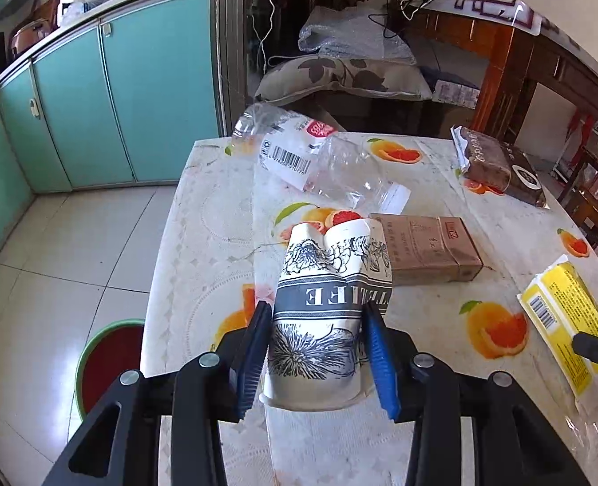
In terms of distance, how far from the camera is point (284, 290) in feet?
0.378

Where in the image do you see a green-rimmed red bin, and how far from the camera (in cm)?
(112, 361), 36.5 cm

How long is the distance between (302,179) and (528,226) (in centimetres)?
27.4

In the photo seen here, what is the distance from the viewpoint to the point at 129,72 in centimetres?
62.5

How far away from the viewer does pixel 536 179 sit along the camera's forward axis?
0.881 ft

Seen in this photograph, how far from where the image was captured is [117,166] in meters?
0.895

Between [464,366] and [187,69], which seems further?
[187,69]

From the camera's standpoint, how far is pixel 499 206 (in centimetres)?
26.3

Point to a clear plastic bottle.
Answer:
(312,161)

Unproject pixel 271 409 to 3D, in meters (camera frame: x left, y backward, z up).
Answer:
(0.017, -0.135, -0.095)

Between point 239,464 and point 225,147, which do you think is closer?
point 239,464

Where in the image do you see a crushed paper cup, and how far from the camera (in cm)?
(332, 298), 10.5 cm

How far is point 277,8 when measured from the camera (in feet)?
1.892

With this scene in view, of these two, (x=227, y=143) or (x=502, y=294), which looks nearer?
(x=502, y=294)

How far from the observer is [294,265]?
120 millimetres

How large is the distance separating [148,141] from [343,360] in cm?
100.9

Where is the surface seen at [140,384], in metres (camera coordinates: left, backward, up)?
(0.049, -0.064, -0.042)

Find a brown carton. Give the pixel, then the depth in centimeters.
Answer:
[423,250], 19.1 centimeters

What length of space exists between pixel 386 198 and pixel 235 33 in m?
0.460

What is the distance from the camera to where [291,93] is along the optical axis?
65.9 cm

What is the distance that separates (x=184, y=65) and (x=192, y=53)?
0.153 ft
